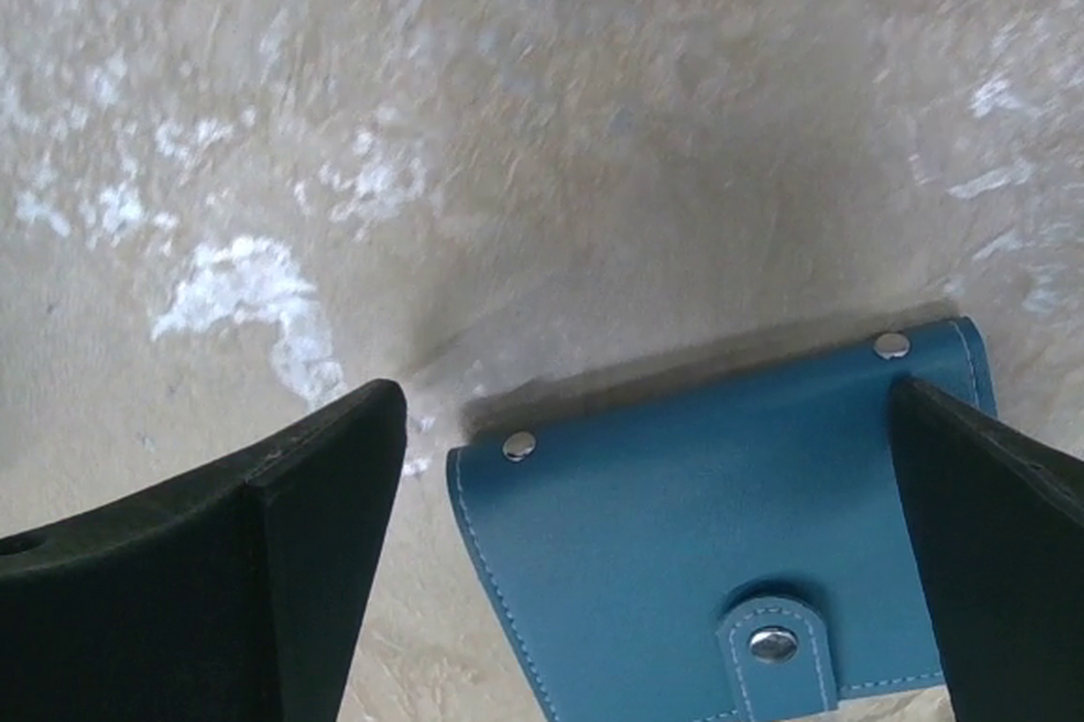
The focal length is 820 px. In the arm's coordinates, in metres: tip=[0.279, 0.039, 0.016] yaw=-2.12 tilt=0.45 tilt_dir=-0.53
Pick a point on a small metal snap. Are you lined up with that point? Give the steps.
Small metal snap: pixel (773, 642)
Spot straight below the gripper: (645, 371)
Gap right in the image ≈ 0.025 m
Gap up in the image ≈ -0.051 m
Image right, in the arm's axes = (cos(yaw), sin(yaw)) = (cos(-2.12), sin(-2.12)) = (-0.522, -0.853)
Image up, in the arm's axes = (-sin(yaw), cos(yaw)) = (0.853, -0.522)
Move = gap right * image right + gap up * image up = 0.025 * (-0.522, -0.853) + (-0.051) * (0.853, -0.522) = (-0.057, 0.005) m
New position = tip + move = (0.279, 0.039) + (-0.057, 0.005) = (0.222, 0.044) m
Length of the move = sqrt((-0.057)^2 + 0.005^2) = 0.057 m
Lined up (within 0.02 m)? 0.057 >= 0.02, so no
